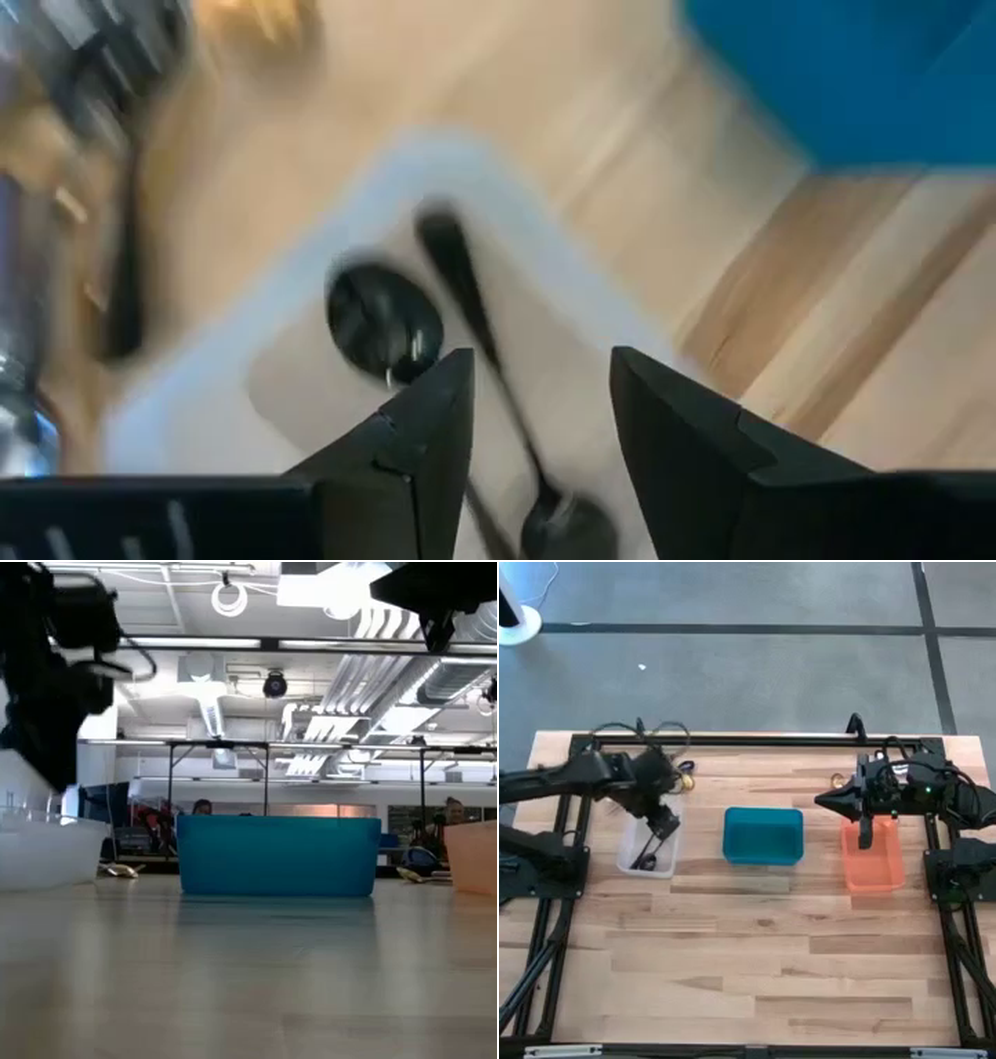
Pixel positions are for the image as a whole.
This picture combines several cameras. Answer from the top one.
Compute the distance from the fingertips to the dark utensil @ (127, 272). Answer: 0.160 m
